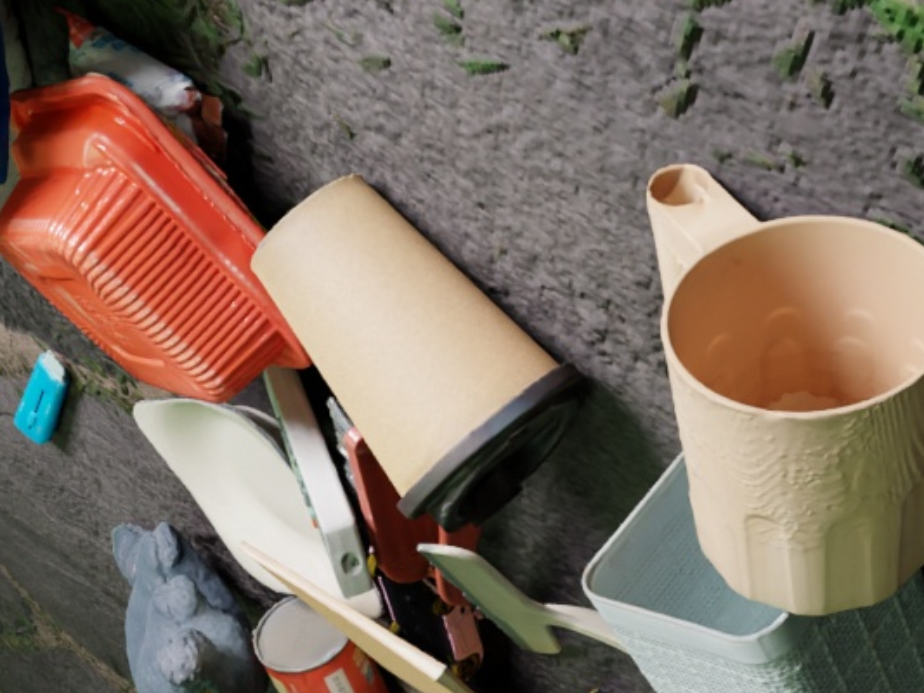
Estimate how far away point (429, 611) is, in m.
0.871
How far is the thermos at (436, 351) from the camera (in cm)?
65.8
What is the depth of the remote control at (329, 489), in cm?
81.2
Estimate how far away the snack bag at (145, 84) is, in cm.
72.5
